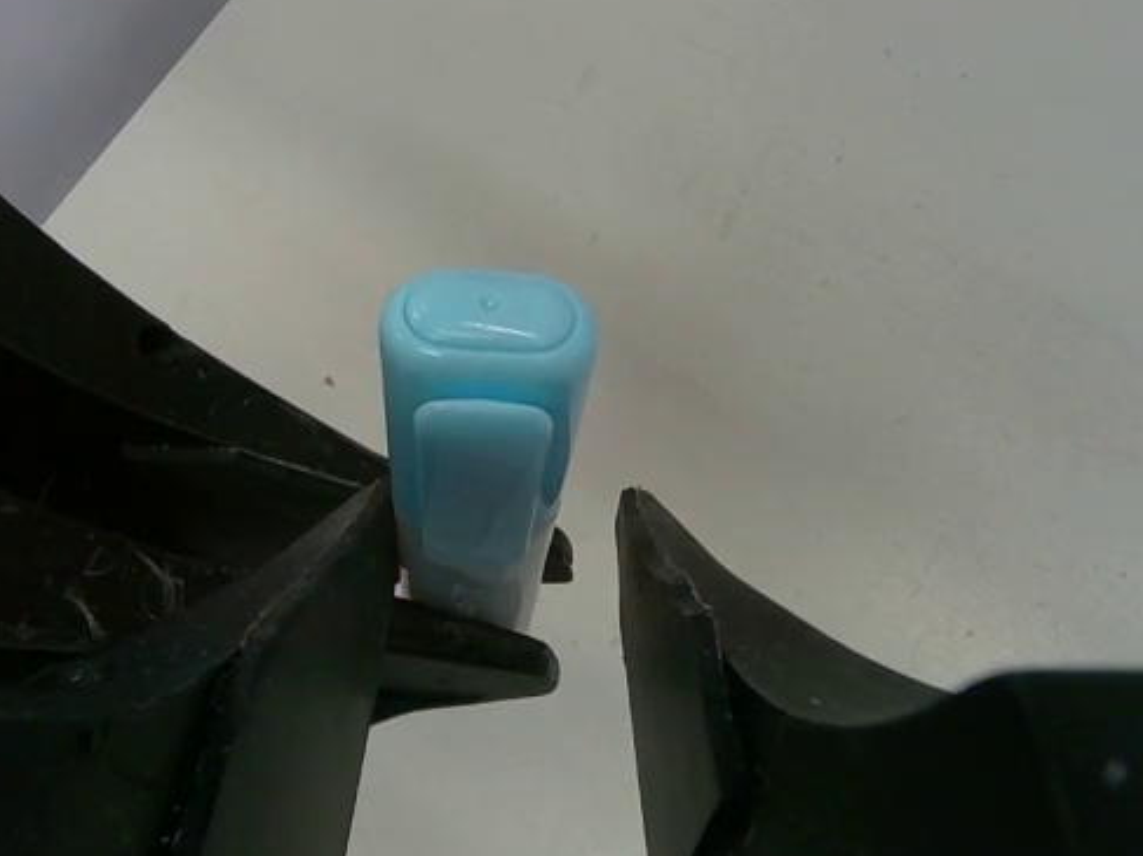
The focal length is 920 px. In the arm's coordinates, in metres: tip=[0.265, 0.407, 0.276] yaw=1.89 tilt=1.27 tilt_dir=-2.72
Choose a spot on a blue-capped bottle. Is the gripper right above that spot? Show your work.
Blue-capped bottle: at (489, 350)
Spot straight below the gripper: (506, 512)
Gap right in the picture ~ 0.017 m
Gap up in the picture ~ 0.004 m
Picture right, in the arm's axes = (cos(yaw), sin(yaw)) = (cos(1.89), sin(1.89)) = (-0.314, 0.949)
Picture up, in the arm's axes = (-sin(yaw), cos(yaw)) = (-0.949, -0.314)
Move = gap right * picture right + gap up * picture up = 0.017 * (-0.314, 0.949) + 0.004 * (-0.949, -0.314) = (-0.009, 0.015) m
Target = tip + move = (0.265, 0.407) + (-0.009, 0.015) = (0.256, 0.422) m
Length of the move = sqrt((-0.009)**2 + 0.015**2) = 0.017 m
Lined up (within 0.02 m)? 0.017 < 0.02, so yes
